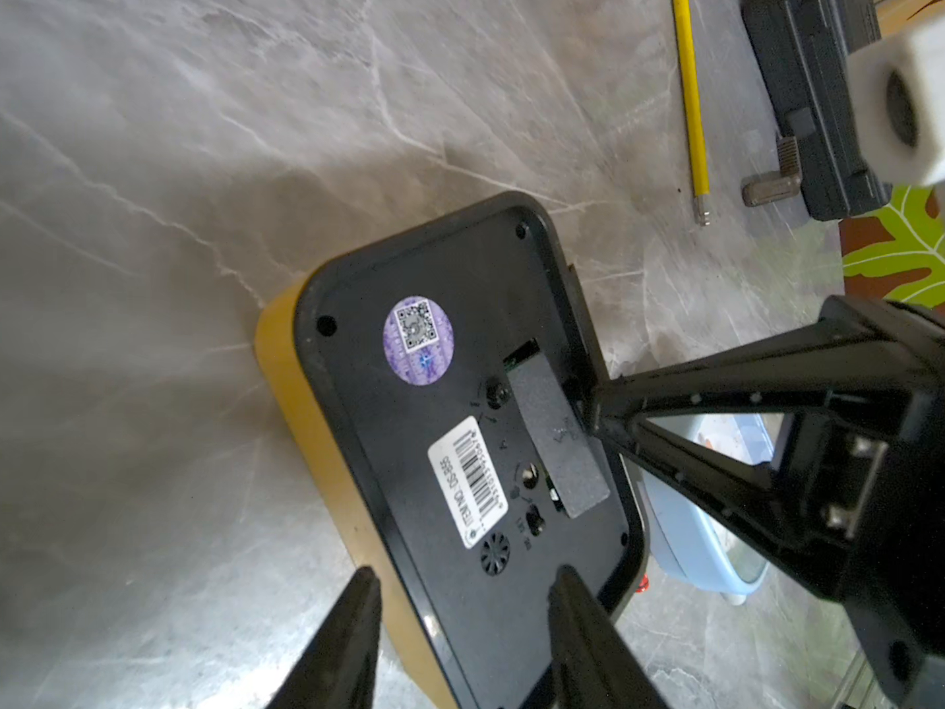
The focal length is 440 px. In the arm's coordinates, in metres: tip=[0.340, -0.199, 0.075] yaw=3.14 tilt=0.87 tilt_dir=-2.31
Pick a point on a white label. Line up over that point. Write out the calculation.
White label: pixel (459, 454)
Spot straight below the gripper: (401, 563)
Offset right in the image ≈ 0.020 m
Offset up in the image ≈ 0.025 m
Image right, in the arm's axes = (cos(yaw), sin(yaw)) = (cos(3.14), sin(3.14)) = (-1.000, 0.002)
Image up, in the arm's axes = (-sin(yaw), cos(yaw)) = (-0.002, -1.000)
Move = offset right * image right + offset up * image up = 0.020 * (-1.000, 0.002) + 0.025 * (-0.002, -1.000) = (-0.020, -0.025) m
Goal = tip + move = (0.340, -0.199) + (-0.020, -0.025) = (0.320, -0.224) m
Length of the move = sqrt((-0.020)^2 + (-0.025)^2) = 0.032 m
Lined up already (within 0.02 m)? 0.032 >= 0.02, so no
